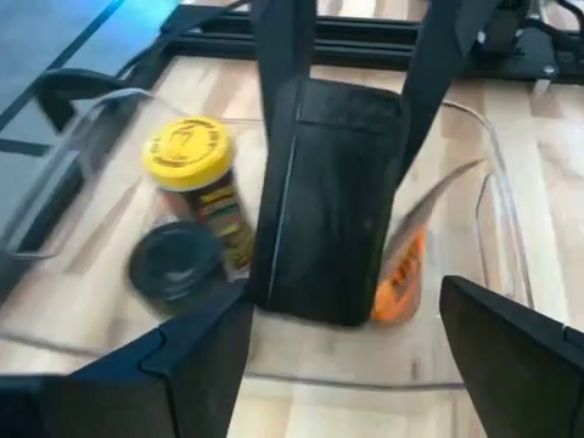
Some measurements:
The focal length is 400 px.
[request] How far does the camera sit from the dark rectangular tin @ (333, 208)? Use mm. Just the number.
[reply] 87
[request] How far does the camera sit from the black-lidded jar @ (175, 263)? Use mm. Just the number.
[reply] 182
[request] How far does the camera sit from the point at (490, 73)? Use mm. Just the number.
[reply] 393
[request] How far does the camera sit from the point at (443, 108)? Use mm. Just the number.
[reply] 391
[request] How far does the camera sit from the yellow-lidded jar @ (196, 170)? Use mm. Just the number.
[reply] 214
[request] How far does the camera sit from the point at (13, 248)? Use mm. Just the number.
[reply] 318
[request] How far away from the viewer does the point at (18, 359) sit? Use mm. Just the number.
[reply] 275
